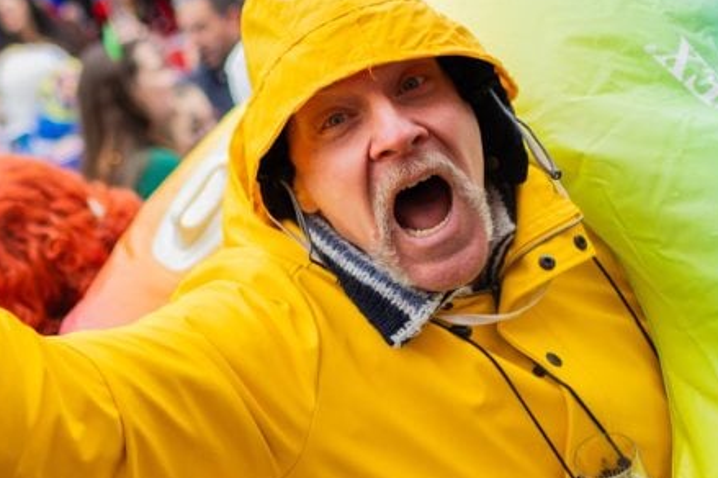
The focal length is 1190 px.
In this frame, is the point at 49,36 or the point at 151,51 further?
the point at 49,36

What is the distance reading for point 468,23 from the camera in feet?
7.23

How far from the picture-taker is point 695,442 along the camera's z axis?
1791 mm

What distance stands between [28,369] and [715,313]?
1041 mm

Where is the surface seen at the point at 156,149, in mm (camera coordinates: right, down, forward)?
(-653, -288, 3785)

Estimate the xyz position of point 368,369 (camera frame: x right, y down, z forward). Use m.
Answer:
(0.01, 0.18, 1.62)

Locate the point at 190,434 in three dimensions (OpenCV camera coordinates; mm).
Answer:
(-205, 239, 1430)

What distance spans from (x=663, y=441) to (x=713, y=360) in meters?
0.14

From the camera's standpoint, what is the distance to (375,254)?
168 centimetres

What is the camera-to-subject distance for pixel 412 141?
5.60 ft

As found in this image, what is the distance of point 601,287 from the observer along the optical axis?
1.91m

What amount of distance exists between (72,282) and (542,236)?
1.25 metres

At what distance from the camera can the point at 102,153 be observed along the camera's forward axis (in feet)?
12.4

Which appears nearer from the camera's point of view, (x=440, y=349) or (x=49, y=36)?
(x=440, y=349)

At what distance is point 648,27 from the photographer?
209 centimetres

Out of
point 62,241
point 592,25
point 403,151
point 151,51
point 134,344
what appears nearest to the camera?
point 134,344

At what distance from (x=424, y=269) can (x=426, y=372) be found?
0.14m

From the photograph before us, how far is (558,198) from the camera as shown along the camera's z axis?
71.9 inches

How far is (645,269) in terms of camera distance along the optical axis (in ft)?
6.29

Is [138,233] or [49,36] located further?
[49,36]

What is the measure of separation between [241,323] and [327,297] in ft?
0.55

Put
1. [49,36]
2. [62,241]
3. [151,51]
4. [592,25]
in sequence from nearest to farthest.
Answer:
[592,25] < [62,241] < [151,51] < [49,36]

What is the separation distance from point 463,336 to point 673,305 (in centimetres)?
37
